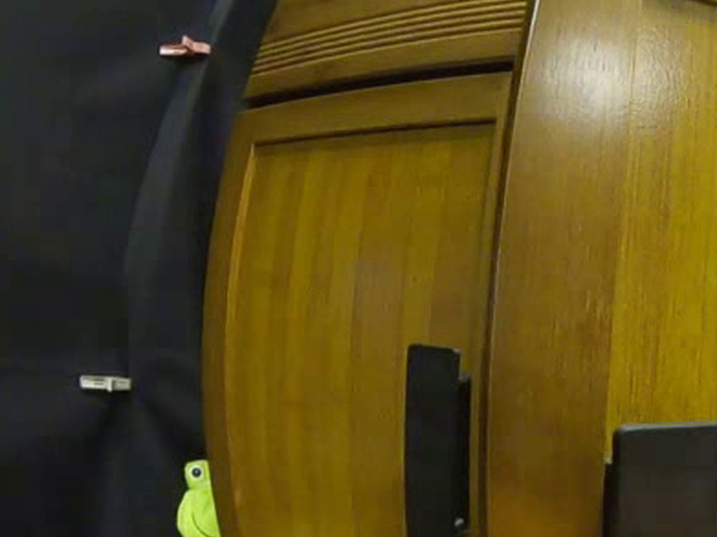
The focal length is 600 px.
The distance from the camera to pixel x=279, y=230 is 16.6 in.
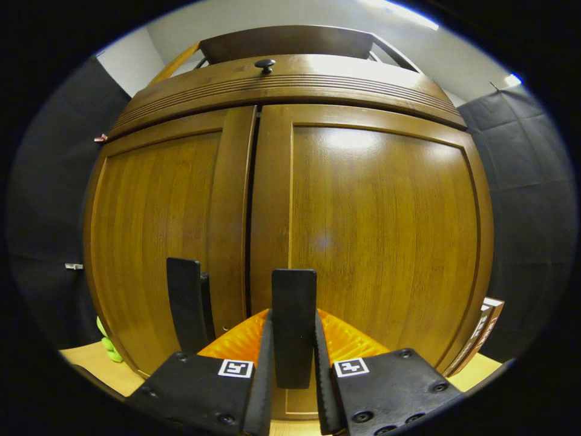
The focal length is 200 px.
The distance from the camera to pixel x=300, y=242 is 6.1 in.
